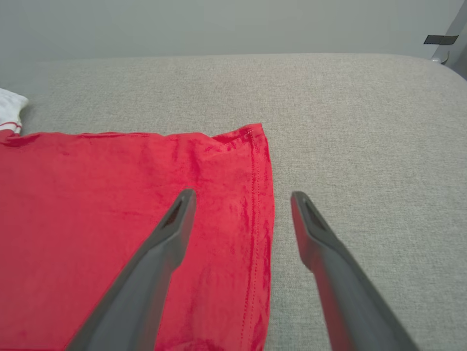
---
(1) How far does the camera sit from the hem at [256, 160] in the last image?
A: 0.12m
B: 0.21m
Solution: B: 0.21m
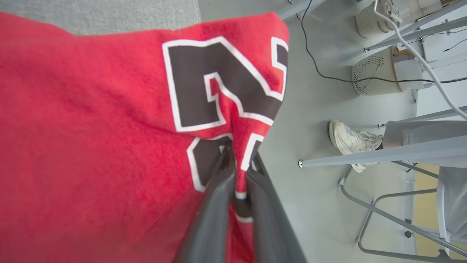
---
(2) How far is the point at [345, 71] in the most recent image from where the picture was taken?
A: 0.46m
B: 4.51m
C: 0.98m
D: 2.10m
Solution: C: 0.98m
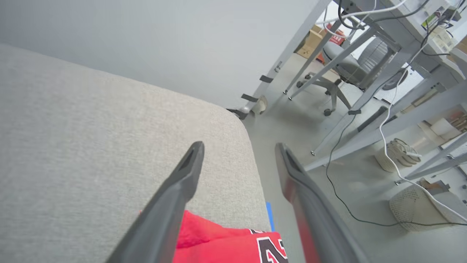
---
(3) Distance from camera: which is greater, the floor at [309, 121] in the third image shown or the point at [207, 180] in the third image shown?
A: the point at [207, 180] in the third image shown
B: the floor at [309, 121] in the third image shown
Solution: B: the floor at [309, 121] in the third image shown
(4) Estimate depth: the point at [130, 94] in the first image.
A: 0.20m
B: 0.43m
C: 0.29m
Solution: C: 0.29m
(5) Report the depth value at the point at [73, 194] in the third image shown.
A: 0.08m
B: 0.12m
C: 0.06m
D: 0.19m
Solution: D: 0.19m
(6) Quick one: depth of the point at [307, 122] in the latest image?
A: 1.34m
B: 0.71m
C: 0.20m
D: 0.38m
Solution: A: 1.34m
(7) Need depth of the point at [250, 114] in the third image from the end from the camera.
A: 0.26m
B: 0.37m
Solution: A: 0.26m
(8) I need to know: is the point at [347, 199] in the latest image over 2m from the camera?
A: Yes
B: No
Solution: B: No
